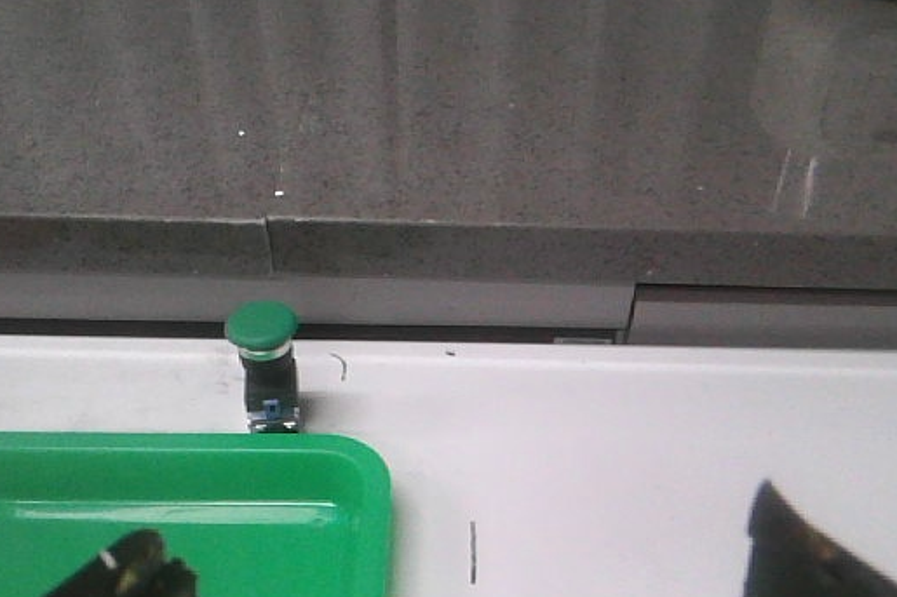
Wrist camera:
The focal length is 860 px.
Imagine wiping the image blank with a sideways stroke beginning at the left border. Does the green tray located at 279,517 vanish ahead of the centre point?
A) yes B) no

A

If the green button located at 260,326 swapped spots with whatever lies at the centre of the frame, would the green button located at 260,326 head right or left?
A) left B) right

B

